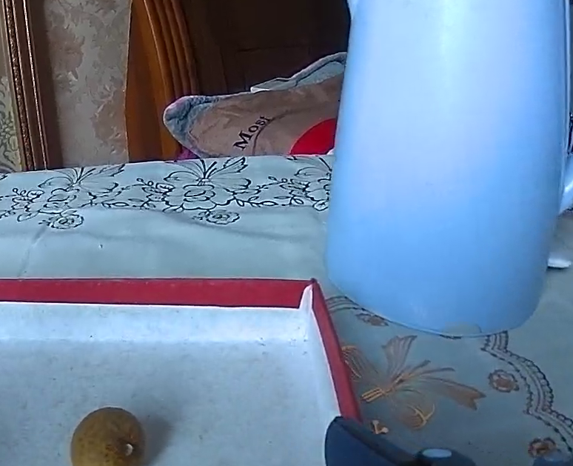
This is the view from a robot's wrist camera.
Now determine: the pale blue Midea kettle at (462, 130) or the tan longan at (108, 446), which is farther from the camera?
the pale blue Midea kettle

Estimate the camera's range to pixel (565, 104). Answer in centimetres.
around 28.8 centimetres

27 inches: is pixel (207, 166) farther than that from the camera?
no

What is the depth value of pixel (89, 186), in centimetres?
around 48.6 centimetres

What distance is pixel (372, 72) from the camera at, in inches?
around 11.5 inches

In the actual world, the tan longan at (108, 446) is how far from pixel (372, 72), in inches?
around 9.0 inches

